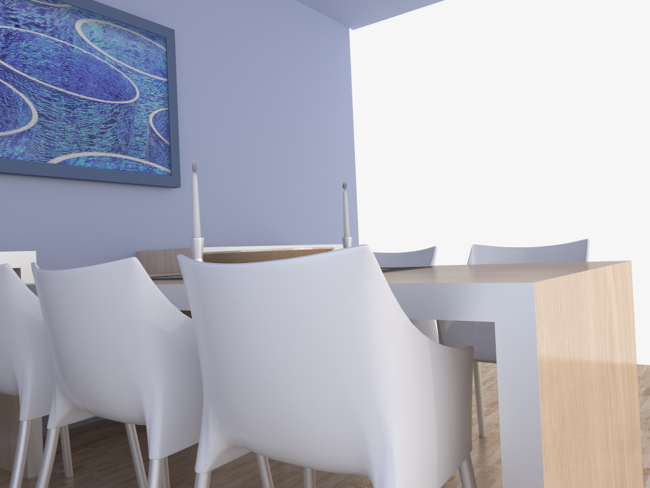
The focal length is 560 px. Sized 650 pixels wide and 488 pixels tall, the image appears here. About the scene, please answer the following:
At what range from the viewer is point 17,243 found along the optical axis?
253 centimetres

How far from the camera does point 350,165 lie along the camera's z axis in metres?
4.72

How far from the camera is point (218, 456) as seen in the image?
110 centimetres

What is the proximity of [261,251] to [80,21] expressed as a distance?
1.81 meters

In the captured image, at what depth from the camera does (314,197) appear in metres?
4.31

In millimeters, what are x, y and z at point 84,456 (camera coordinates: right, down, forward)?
(-981, 865, 2292)

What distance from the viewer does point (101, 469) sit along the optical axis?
2.14 metres

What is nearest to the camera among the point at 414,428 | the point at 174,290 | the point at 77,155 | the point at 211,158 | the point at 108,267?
the point at 414,428

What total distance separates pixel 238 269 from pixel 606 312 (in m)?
0.97

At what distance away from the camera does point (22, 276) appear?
210 centimetres

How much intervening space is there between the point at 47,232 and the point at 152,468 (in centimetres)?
182

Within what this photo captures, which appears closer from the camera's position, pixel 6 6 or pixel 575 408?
pixel 575 408

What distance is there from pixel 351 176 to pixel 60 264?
2.61 metres

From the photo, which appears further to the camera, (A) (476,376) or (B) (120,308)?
(A) (476,376)

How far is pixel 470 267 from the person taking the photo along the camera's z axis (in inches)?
69.9

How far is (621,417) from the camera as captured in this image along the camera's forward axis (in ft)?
4.87

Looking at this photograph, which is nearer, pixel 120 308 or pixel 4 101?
pixel 120 308

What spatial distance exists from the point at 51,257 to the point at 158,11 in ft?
5.03

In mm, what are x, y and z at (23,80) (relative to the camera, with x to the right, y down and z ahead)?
(-1350, -731, 2518)

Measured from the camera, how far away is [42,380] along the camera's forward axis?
1.57 meters

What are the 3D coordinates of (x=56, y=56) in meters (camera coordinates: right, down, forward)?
(-1.26, -0.88, 2.65)

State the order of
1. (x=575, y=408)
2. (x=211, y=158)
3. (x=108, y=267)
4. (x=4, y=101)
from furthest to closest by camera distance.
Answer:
1. (x=211, y=158)
2. (x=4, y=101)
3. (x=108, y=267)
4. (x=575, y=408)

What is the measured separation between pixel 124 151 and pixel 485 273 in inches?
86.9
